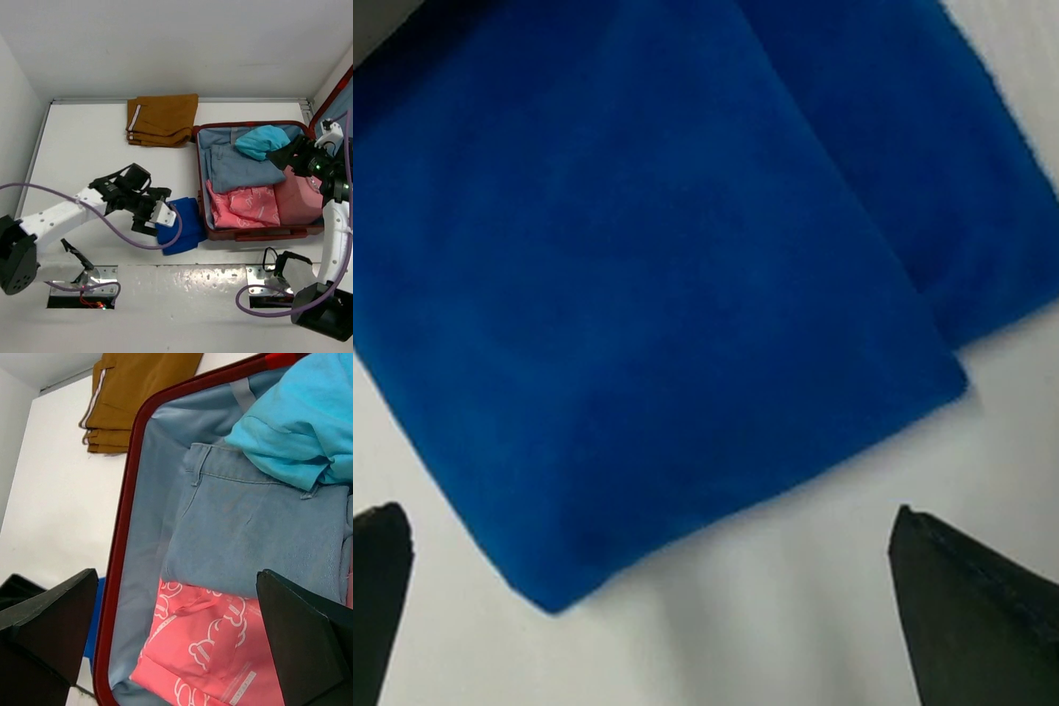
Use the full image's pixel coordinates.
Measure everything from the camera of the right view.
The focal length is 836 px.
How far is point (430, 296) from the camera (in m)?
0.217
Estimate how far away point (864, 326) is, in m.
0.194
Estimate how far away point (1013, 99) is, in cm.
20.4
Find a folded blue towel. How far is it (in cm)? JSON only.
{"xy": [636, 281], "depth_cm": 20.3}
